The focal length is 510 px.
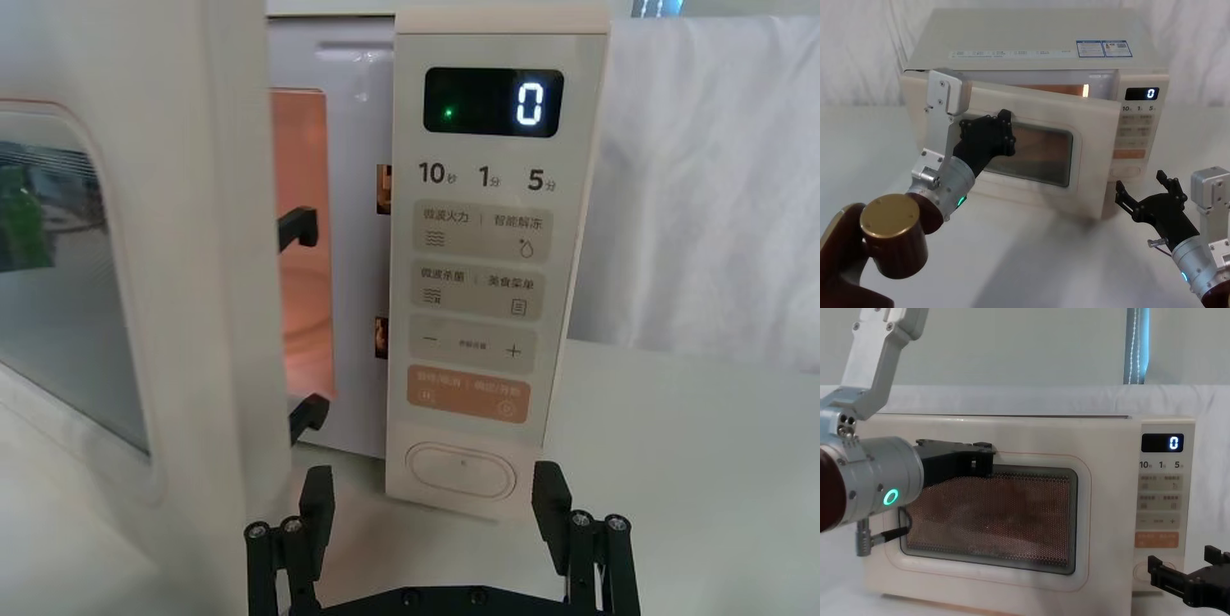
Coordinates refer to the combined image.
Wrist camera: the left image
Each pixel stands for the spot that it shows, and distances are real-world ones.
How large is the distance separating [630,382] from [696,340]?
0.174 meters

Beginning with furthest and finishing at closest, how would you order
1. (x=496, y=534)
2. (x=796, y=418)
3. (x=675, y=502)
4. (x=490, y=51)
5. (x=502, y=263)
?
1. (x=796, y=418)
2. (x=675, y=502)
3. (x=496, y=534)
4. (x=502, y=263)
5. (x=490, y=51)

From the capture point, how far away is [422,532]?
0.277 m

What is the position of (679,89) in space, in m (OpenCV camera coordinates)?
(0.262, -0.214, 0.483)

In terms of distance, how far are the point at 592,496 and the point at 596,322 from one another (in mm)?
306

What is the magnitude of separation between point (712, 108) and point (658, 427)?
0.317m

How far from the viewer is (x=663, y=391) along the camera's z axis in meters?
0.431

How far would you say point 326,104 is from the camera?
213 millimetres

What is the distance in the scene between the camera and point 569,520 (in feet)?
0.478

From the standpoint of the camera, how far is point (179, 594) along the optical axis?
23.7 cm

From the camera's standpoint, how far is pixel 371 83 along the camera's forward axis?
20.4 centimetres

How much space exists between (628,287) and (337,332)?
0.407 m

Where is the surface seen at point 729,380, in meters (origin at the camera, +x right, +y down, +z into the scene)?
(0.289, 0.062, 0.450)

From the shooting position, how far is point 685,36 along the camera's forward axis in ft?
1.540

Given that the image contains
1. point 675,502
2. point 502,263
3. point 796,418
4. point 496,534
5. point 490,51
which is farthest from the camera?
point 796,418

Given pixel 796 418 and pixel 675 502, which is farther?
pixel 796 418

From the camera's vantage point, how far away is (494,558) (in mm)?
264

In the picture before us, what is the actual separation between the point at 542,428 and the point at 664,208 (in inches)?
15.08

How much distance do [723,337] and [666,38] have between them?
0.313m

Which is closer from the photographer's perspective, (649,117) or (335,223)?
(335,223)

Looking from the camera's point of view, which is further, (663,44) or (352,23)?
(663,44)

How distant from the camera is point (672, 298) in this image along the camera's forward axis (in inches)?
21.61

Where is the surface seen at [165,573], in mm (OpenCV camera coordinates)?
(-118, 127, 243)
